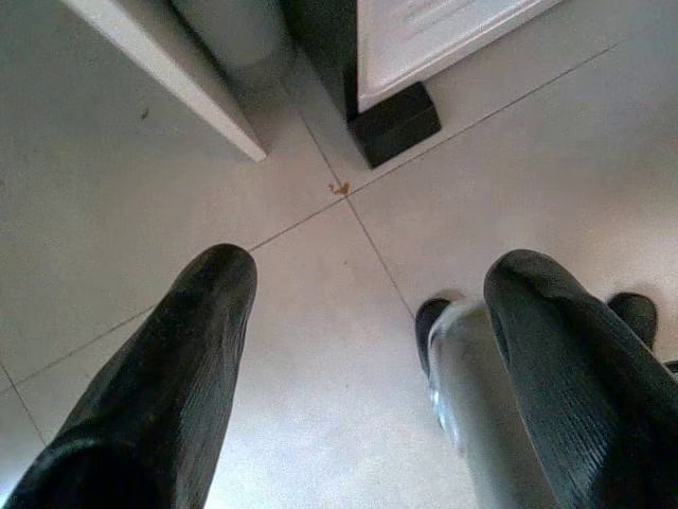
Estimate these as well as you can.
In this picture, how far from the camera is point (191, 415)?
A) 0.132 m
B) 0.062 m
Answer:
B
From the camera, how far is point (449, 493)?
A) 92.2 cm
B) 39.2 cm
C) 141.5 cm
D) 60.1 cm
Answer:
D
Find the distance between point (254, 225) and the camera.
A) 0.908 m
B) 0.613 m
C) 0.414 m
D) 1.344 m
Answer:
B
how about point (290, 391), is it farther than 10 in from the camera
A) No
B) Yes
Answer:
B
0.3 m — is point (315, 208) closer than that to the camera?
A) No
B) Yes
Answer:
A
